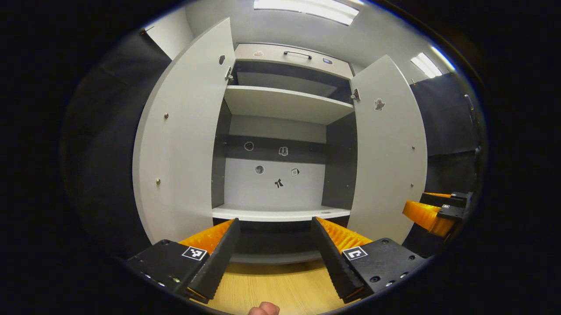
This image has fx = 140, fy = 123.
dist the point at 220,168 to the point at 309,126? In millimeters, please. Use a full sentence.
In the real scene, the point at 220,168 and the point at 309,126 are separated by 440 mm, point to point.
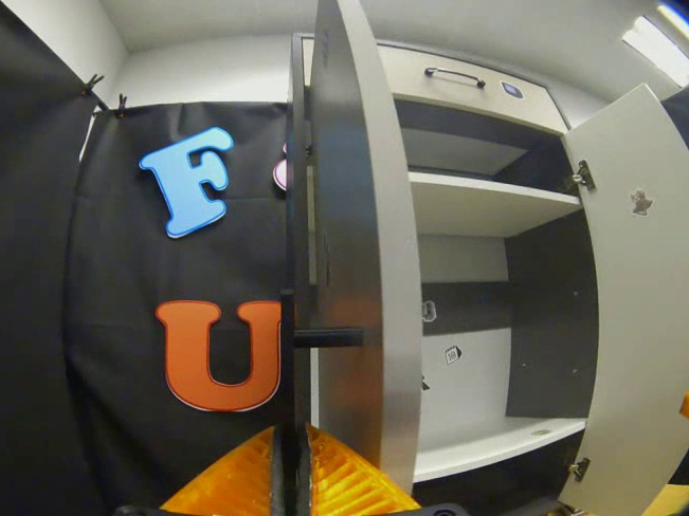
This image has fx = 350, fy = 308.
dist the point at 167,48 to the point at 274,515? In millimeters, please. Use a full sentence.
In the real scene, the point at 167,48 and the point at 274,515 are separated by 1829 mm, point to point.
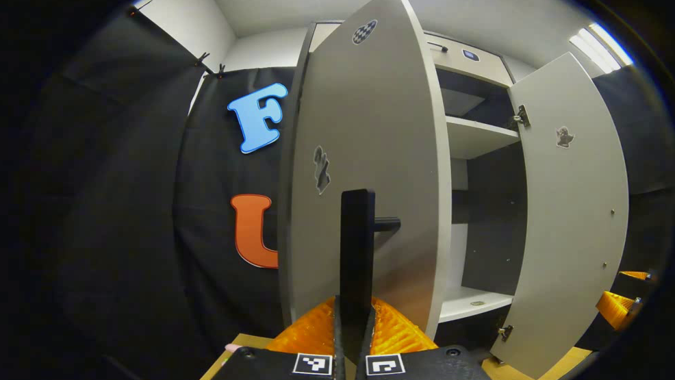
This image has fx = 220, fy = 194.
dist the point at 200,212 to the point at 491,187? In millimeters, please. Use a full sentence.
In the real scene, the point at 200,212 and the point at 491,187 are separated by 883 mm, point to point.
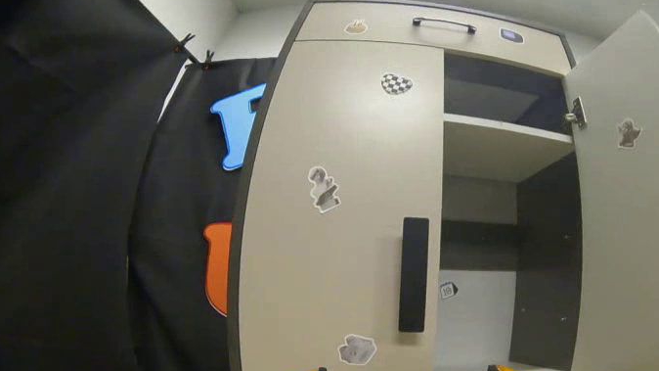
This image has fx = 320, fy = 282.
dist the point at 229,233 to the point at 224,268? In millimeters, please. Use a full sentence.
In the real scene, the point at 229,233 and the point at 224,268 are separated by 105 mm, point to point.
